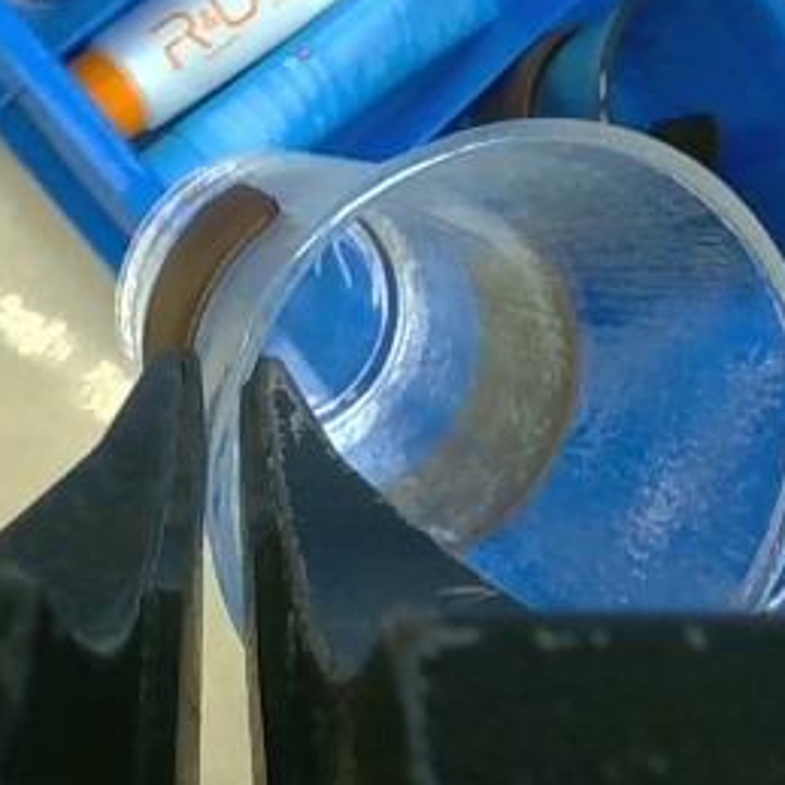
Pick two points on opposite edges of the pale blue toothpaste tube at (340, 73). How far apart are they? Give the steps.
Real size ≈ 3.0 cm
Edges: (307, 31), (365, 105)
Size in pixels = √((365 - 307)² + (105 - 31)²) = 94 px
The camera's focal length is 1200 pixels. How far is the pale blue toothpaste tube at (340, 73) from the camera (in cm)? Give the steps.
Depth = focal length · real size / size in pixels = 1200 · 3.0 / 94 = 38.3 cm
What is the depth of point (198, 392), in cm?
12.8
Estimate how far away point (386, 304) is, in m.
0.201
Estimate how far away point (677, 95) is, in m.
0.359
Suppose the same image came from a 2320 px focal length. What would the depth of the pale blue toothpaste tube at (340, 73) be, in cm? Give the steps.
Depth = focal length · real size / size in pixels = 2320 · 3.0 / 94 = 74.0 cm
